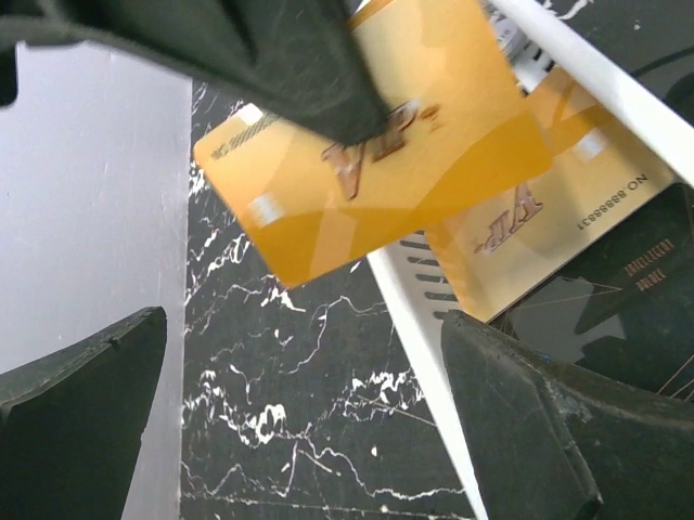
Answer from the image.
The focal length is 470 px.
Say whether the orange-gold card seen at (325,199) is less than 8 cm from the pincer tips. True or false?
true
